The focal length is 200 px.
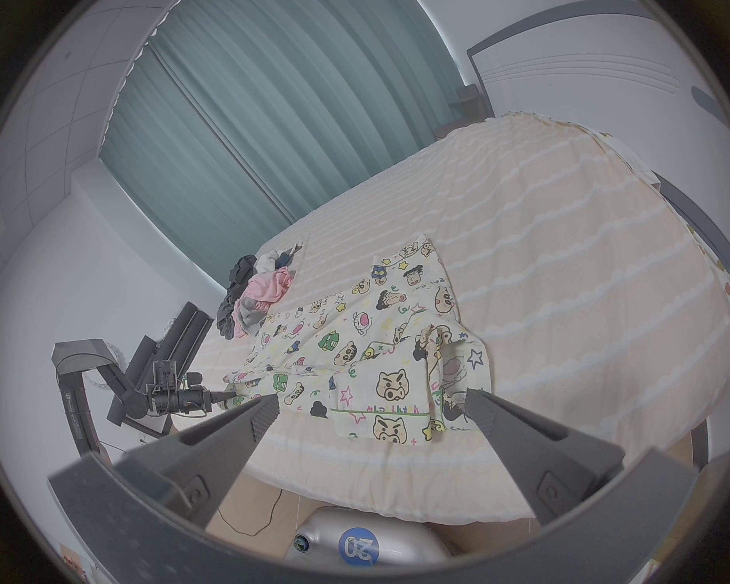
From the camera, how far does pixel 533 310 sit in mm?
221

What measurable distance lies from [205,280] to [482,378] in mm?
3046

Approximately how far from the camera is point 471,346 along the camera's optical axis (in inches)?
9.83

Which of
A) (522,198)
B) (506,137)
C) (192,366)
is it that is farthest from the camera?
(192,366)

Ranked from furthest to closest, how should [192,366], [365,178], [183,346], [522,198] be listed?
[183,346] → [365,178] → [192,366] → [522,198]

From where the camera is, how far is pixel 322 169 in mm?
1431

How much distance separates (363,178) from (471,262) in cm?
142.1

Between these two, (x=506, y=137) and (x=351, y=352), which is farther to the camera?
(x=506, y=137)

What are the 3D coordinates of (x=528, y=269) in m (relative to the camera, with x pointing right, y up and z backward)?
(0.248, 0.034, -0.253)

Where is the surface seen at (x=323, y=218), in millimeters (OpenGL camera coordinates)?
(-237, 422, -1113)

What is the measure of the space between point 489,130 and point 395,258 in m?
0.595

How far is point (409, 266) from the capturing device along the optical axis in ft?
1.393

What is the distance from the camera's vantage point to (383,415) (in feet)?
0.798

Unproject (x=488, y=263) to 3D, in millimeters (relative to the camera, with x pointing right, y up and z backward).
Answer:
(214, 50, -316)

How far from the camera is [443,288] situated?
0.327 metres

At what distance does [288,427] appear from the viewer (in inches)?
12.66

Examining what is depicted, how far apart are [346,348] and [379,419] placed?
6.18 inches

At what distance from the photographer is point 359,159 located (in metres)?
1.372

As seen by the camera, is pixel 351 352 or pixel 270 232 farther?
pixel 270 232

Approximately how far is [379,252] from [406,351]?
12.96 inches

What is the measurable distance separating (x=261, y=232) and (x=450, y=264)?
1.995 metres

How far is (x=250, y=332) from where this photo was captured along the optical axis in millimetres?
655
